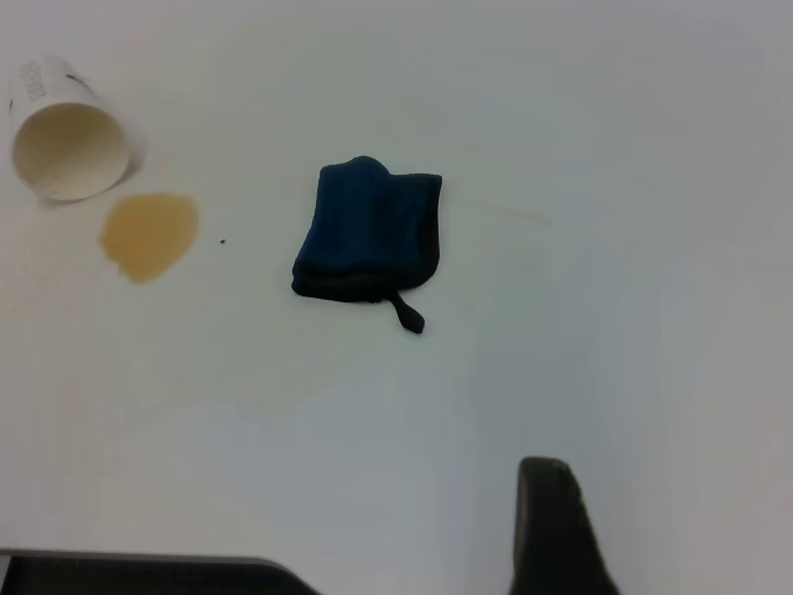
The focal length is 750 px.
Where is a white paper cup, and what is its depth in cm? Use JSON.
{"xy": [70, 148], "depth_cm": 61.5}
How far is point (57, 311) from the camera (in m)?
0.572
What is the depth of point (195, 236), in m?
0.601
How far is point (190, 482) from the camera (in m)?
0.488
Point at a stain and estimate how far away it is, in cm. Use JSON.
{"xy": [150, 232], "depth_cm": 60.7}
